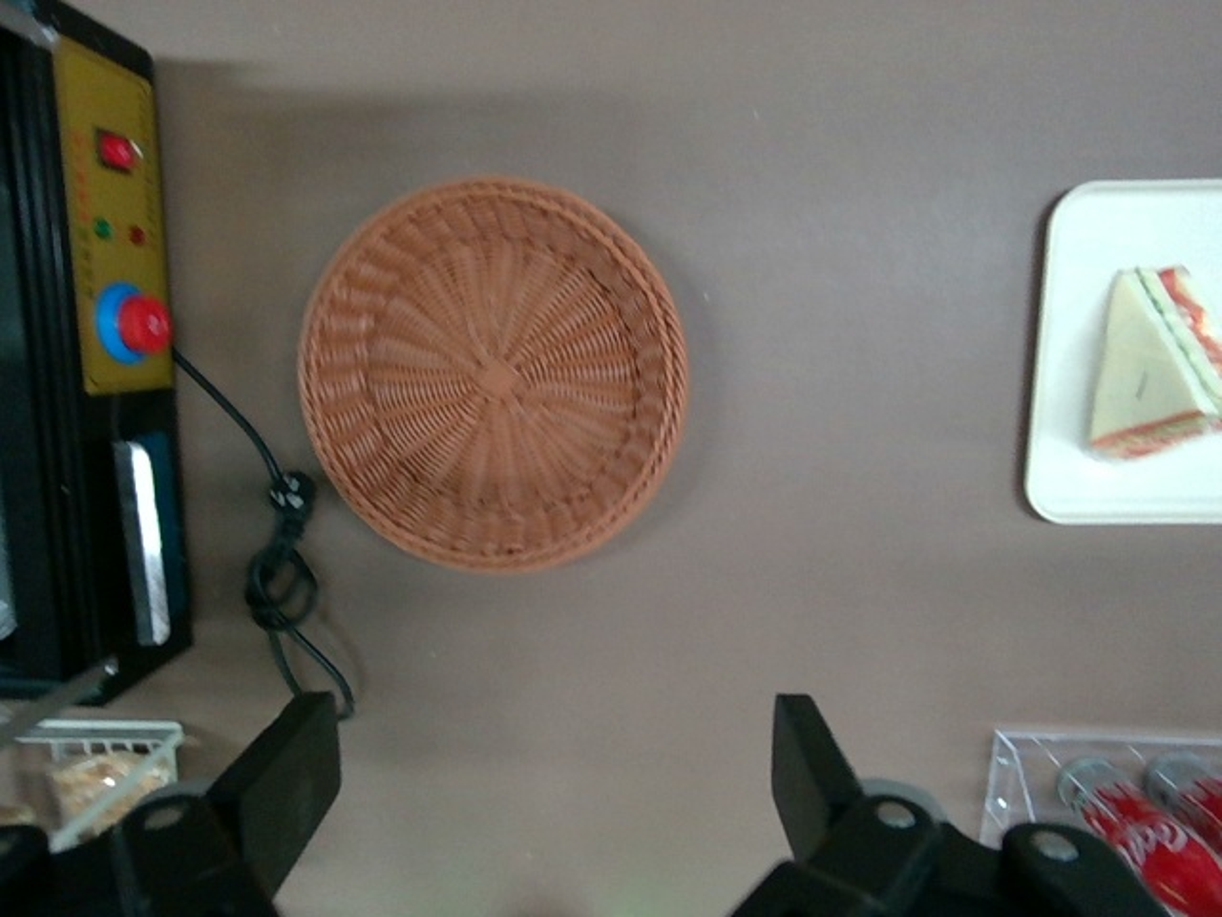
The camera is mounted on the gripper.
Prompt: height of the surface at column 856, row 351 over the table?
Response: ~0.0 centimetres.

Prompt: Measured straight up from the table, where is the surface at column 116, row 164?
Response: ~6.7 centimetres.

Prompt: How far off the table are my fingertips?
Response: ~45.5 centimetres.

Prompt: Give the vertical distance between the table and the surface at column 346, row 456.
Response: ~4.7 centimetres.

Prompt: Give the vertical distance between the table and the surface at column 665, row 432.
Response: ~5.9 centimetres.

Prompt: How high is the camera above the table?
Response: ~60.6 centimetres.

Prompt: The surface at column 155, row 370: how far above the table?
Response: ~3.8 centimetres.

